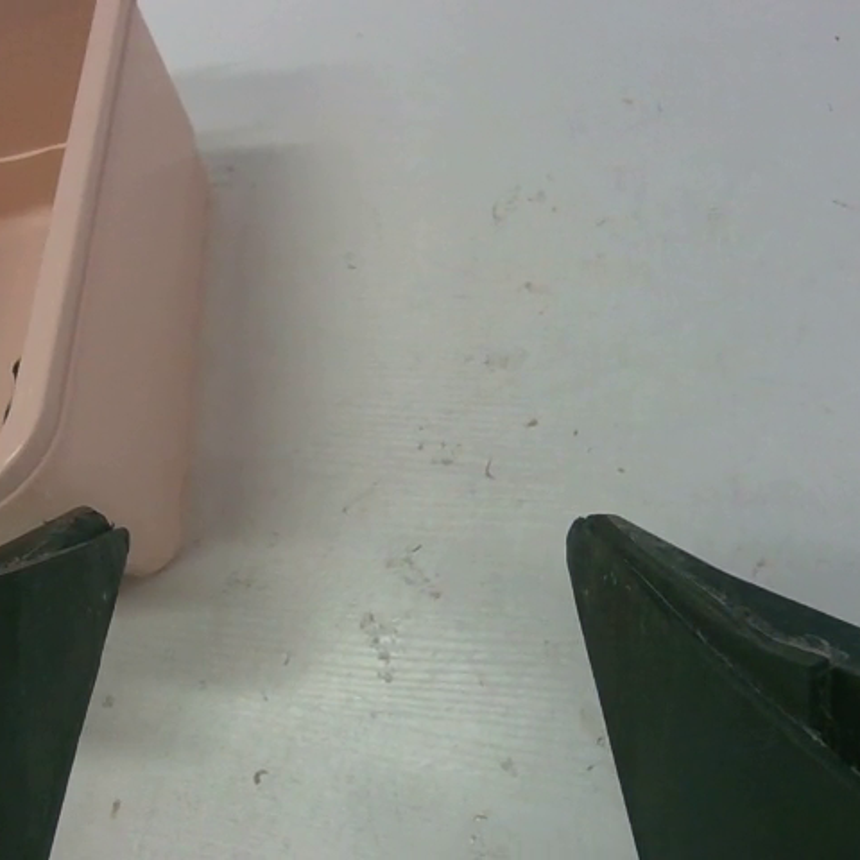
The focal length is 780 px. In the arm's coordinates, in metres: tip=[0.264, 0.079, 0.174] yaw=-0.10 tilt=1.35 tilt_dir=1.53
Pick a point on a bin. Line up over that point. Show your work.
Bin: at (144, 359)
Going straight down, the gripper lands at: (464, 675)
Gap right in the picture ≈ -0.114 m
Gap up in the picture ≈ 0.118 m
Picture right, in the arm's axes = (cos(yaw), sin(yaw)) = (cos(-0.10), sin(-0.10)) = (0.995, -0.100)
Picture up, in the arm's axes = (-sin(yaw), cos(yaw)) = (0.100, 0.995)
Move = gap right * picture right + gap up * picture up = -0.114 * (0.995, -0.100) + 0.118 * (0.100, 0.995) = (-0.102, 0.129) m
Target = tip + move = (0.264, 0.079) + (-0.102, 0.129) = (0.162, 0.208) m
Length of the move = sqrt((-0.102)^2 + 0.129^2) = 0.164 m
Lined up already (within 0.02 m)? 0.164 >= 0.02, so no
